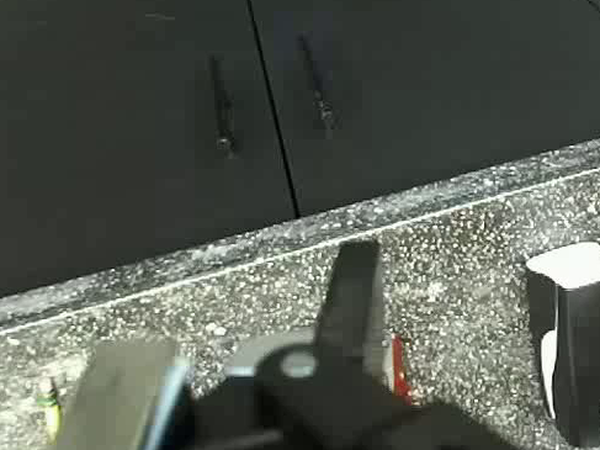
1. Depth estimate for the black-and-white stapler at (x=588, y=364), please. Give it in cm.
About 55.9 cm from the camera.
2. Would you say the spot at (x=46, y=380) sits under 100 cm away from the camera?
yes
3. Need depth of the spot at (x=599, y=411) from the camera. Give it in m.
It's 0.578 m away.
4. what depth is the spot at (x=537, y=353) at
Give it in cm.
Roughly 59.1 cm from the viewpoint.
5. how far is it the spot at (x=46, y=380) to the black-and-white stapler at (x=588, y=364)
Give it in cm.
About 32.7 cm apart.
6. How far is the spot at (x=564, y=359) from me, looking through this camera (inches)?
The spot at (x=564, y=359) sits about 22.1 in away.
